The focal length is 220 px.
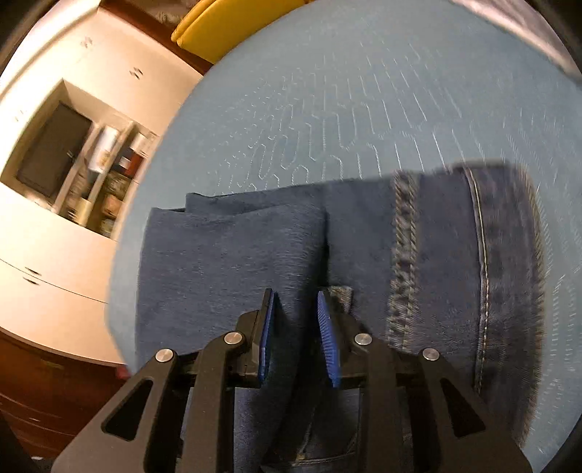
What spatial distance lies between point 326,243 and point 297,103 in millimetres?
221

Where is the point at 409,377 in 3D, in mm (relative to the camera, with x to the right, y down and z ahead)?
(43, 51, 65)

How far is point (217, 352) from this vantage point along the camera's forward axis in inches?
3.00

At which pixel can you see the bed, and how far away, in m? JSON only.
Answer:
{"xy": [364, 91], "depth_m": 0.199}

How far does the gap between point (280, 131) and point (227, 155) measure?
0.349ft

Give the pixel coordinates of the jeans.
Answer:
(233, 255)

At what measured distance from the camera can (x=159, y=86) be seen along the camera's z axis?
63.65 inches

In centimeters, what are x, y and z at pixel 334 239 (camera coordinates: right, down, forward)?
(2.7, -0.2, 14.8)

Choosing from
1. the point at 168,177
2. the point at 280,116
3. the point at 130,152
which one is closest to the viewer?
the point at 280,116

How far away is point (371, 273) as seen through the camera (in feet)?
0.419

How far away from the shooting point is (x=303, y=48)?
0.370 meters

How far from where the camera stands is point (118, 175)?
1.430m

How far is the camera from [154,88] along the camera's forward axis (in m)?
1.575

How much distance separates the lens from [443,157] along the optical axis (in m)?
0.124

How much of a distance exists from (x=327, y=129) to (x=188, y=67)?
9.287ft

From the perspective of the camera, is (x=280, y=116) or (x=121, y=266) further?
(x=121, y=266)

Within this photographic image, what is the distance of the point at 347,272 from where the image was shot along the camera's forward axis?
0.445 ft

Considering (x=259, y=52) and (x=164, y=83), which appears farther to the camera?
(x=164, y=83)

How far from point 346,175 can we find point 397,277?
0.088m
